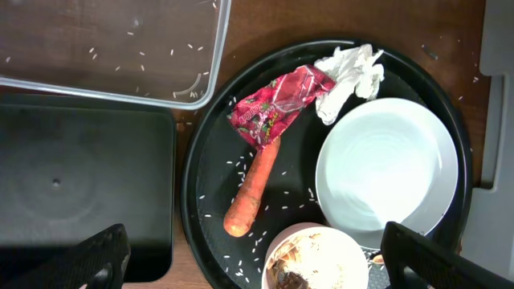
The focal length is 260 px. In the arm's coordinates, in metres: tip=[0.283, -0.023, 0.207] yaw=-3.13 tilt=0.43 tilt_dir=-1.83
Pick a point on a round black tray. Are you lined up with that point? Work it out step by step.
Round black tray: at (211, 180)
Spot straight below the gripper: (233, 165)
Offset right in the image ~ -0.025 m
Offset up in the image ~ -0.018 m
Image right, in the arm's axes = (cos(yaw), sin(yaw)) = (cos(-3.13), sin(-3.13)) = (-1.000, -0.012)
Image up, in the arm's axes = (-sin(yaw), cos(yaw)) = (0.012, -1.000)
Move = offset right * image right + offset up * image up = -0.025 * (-1.000, -0.012) + (-0.018) * (0.012, -1.000) = (0.025, 0.018) m
Goal = tip + move = (0.283, -0.023) + (0.025, 0.018) = (0.308, -0.005) m
Distance to move = sqrt(0.025**2 + 0.018**2) = 0.031 m
Lined up (within 0.02 m)? 0.031 >= 0.02, so no
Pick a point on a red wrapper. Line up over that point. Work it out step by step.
Red wrapper: at (263, 115)
Spot straight below the gripper: (233, 165)
Offset right in the image ~ 0.033 m
Offset up in the image ~ 0.060 m
Image right, in the arm's axes = (cos(yaw), sin(yaw)) = (cos(-3.13), sin(-3.13)) = (-1.000, -0.012)
Image up, in the arm's axes = (-sin(yaw), cos(yaw)) = (0.012, -1.000)
Move = offset right * image right + offset up * image up = 0.033 * (-1.000, -0.012) + 0.060 * (0.012, -1.000) = (-0.032, -0.060) m
Goal = tip + move = (0.283, -0.023) + (-0.032, -0.060) = (0.251, -0.083) m
Distance to move = sqrt((-0.032)**2 + (-0.060)**2) = 0.068 m
Lined up before moving (within 0.02 m)? 0.068 >= 0.02, so no
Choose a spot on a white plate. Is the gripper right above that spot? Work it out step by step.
White plate: at (388, 169)
Spot straight below the gripper: (233, 165)
Offset right in the image ~ 0.200 m
Offset up in the image ~ -0.005 m
Image right, in the arm's axes = (cos(yaw), sin(yaw)) = (cos(-3.13), sin(-3.13)) = (-1.000, -0.012)
Image up, in the arm's axes = (-sin(yaw), cos(yaw)) = (0.012, -1.000)
Move = offset right * image right + offset up * image up = 0.200 * (-1.000, -0.012) + (-0.005) * (0.012, -1.000) = (-0.200, 0.003) m
Goal = tip + move = (0.283, -0.023) + (-0.200, 0.003) = (0.083, -0.020) m
Distance to move = sqrt((-0.200)**2 + 0.003**2) = 0.200 m
Lined up (within 0.02 m)? 0.200 >= 0.02, so no
